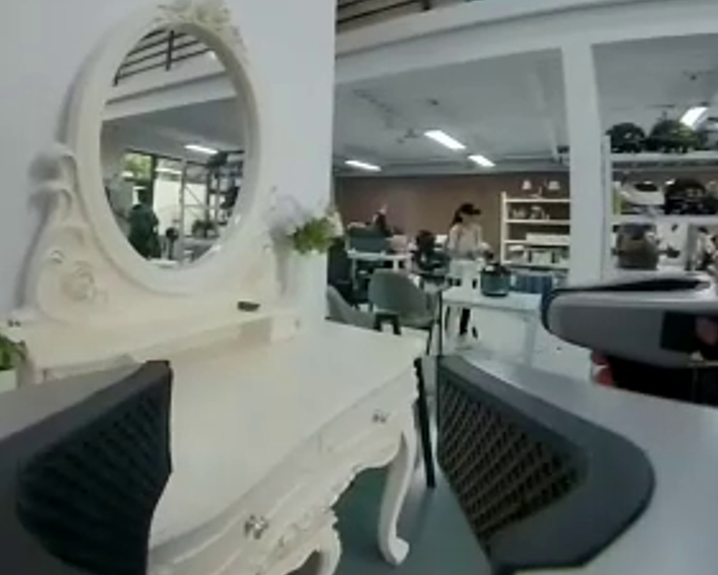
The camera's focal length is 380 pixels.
Pixel (210, 65) has a depth from the camera of 83.6cm.
The camera sees pixel (77, 57) at a depth of 52.5cm.
Seen from the camera, pixel (172, 14) lies at a depth of 62.2cm.
The camera is separated from pixel (578, 172) by 259.9cm.
